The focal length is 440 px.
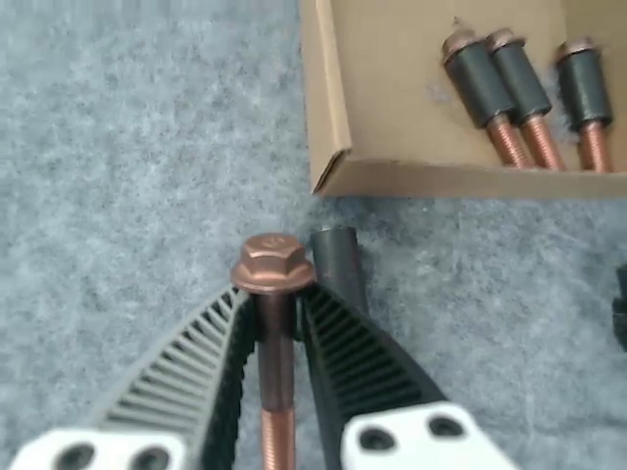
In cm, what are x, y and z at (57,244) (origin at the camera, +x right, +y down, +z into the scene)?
(-9.4, 0.4, 16.9)

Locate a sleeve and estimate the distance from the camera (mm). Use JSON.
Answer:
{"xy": [340, 266], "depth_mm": 165}

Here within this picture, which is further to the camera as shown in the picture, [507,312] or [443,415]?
[507,312]

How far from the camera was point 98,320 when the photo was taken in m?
0.161

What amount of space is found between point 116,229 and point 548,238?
0.184 metres

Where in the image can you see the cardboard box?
(323,108)

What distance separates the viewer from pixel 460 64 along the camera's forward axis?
22.2 centimetres

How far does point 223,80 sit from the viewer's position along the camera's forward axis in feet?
0.661

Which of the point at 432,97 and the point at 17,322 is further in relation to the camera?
the point at 432,97

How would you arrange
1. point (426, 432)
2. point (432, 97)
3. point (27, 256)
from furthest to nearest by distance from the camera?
point (432, 97), point (27, 256), point (426, 432)

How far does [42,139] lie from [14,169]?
0.053 feet

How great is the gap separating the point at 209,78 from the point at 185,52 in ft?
0.054

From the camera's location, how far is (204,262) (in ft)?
0.575

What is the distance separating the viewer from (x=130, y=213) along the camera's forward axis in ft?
0.580

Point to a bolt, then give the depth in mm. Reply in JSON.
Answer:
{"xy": [273, 266], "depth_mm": 120}

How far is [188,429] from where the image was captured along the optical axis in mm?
79

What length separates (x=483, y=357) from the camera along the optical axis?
0.584 ft

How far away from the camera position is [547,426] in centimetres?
18.1

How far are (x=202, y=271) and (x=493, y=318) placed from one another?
0.392ft

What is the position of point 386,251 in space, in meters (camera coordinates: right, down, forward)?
(0.034, 0.008, 0.187)
